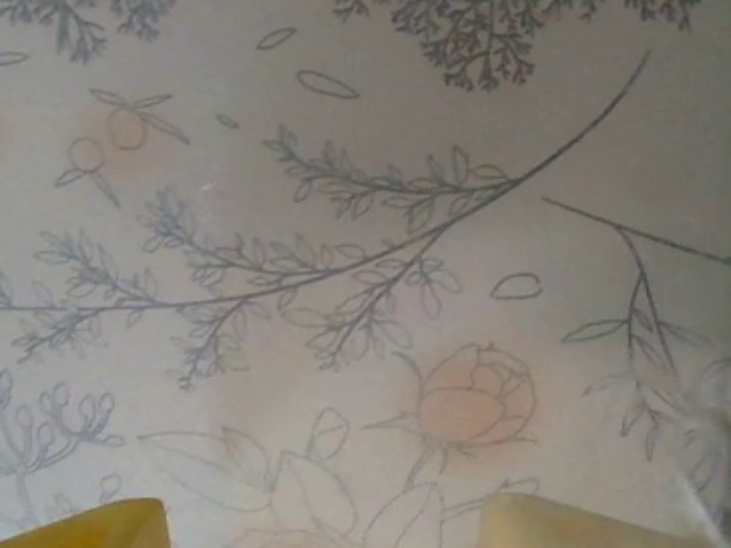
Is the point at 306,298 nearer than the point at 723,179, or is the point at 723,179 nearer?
the point at 723,179

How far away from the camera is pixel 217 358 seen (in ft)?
0.42

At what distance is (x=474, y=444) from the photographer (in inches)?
4.84

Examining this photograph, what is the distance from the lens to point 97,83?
0.12 meters

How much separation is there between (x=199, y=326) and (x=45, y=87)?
45 mm

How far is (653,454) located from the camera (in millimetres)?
116

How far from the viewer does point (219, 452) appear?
0.447 feet

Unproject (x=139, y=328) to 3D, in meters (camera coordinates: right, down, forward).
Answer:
(-0.038, 0.009, 0.131)

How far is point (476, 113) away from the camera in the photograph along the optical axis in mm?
105

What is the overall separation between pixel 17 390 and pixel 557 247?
10.0cm

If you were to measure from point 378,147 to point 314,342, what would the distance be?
0.108 feet

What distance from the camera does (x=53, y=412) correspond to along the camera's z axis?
143 mm

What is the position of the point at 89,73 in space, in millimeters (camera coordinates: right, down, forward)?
(-42, -31, 116)

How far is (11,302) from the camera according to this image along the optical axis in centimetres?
13.6

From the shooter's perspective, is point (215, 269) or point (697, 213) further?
point (215, 269)

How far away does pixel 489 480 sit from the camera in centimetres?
12.5

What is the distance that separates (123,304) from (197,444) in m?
0.03

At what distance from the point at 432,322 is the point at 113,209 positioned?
0.176ft

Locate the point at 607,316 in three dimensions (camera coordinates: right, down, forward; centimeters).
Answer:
(3.3, 0.6, 11.1)

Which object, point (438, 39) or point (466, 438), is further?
point (466, 438)
